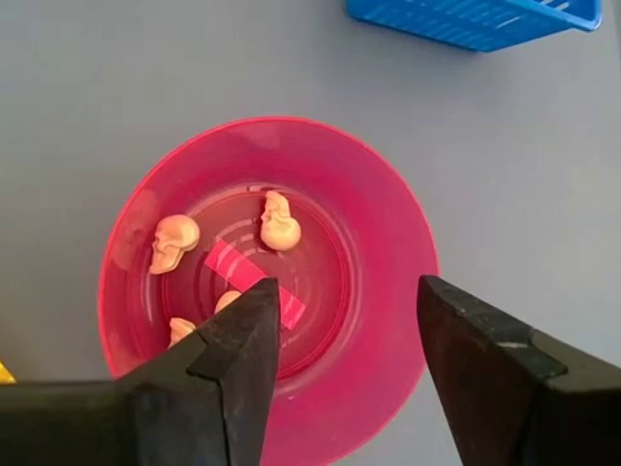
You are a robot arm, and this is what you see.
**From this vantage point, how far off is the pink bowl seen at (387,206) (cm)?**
16.7

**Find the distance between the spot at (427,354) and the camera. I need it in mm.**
100

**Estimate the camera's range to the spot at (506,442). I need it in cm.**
6.8

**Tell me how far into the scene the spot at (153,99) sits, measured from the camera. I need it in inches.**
6.7

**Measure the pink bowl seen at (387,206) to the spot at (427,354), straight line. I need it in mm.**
78

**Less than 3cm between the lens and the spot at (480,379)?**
Nope.

